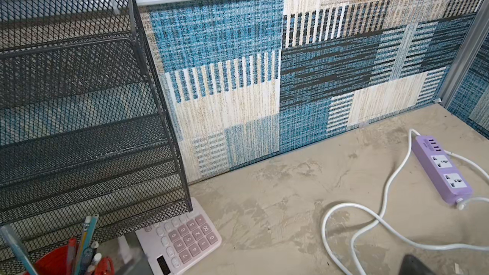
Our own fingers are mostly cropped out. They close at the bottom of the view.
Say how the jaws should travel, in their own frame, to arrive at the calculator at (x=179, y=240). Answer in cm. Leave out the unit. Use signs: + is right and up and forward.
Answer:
[-16.7, -28.9, 24.9]
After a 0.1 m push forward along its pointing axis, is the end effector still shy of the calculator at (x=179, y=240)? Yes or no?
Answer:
yes
